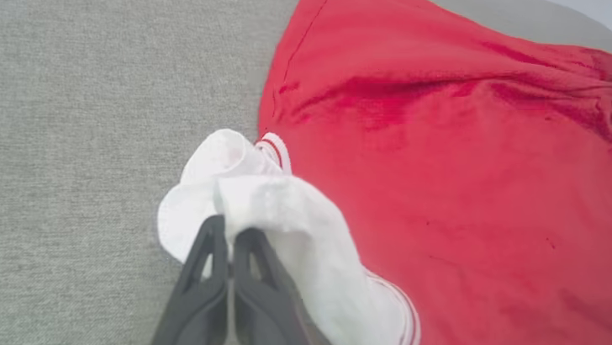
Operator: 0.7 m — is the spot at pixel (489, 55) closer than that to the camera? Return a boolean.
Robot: True
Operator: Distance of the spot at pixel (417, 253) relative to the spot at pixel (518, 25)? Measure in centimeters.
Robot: 37.4 cm
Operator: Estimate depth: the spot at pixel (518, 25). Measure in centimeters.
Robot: 48.8 cm
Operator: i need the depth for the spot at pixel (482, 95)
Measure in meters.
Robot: 0.328 m
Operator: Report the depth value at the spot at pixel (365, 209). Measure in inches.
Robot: 9.1 in
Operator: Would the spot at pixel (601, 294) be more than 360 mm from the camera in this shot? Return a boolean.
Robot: False
